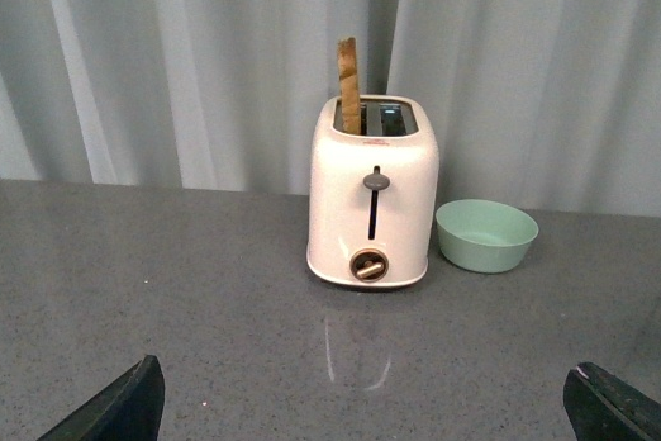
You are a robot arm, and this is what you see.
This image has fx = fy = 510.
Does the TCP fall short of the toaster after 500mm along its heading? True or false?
false
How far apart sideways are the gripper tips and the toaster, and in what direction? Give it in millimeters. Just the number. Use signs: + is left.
-45
